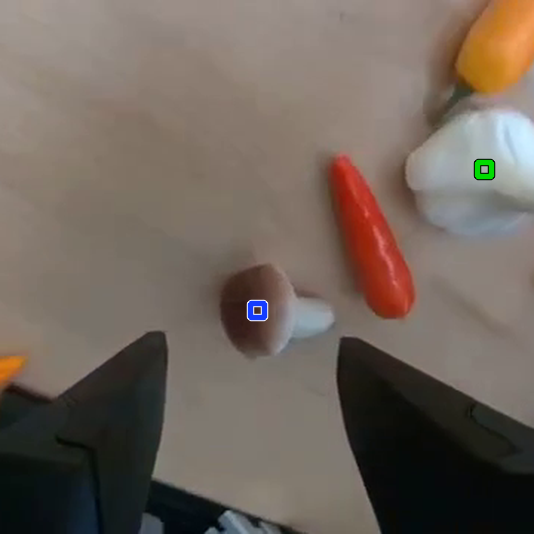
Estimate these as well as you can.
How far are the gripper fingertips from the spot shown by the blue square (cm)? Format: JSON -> {"value_cm": 2.6}
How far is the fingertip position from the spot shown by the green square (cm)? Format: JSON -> {"value_cm": 7.5}
